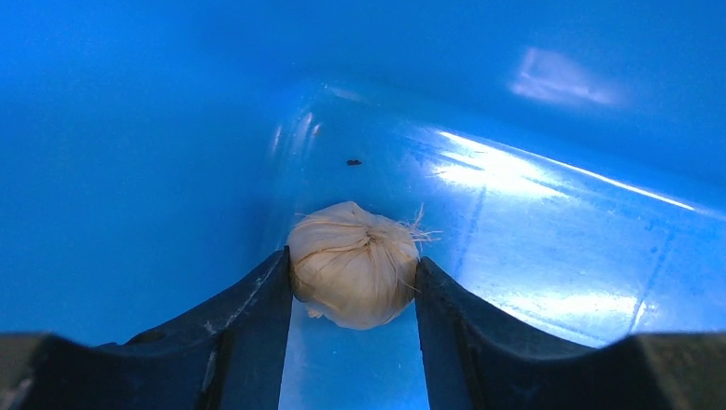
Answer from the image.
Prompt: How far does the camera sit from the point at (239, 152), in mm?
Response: 144 mm

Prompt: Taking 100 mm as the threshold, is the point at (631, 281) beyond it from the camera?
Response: yes

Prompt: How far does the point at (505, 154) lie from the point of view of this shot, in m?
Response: 0.160 m

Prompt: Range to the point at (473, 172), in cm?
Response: 16.2 cm

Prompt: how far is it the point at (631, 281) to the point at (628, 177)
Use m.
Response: 0.042 m

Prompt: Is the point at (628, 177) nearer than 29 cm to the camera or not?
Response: yes

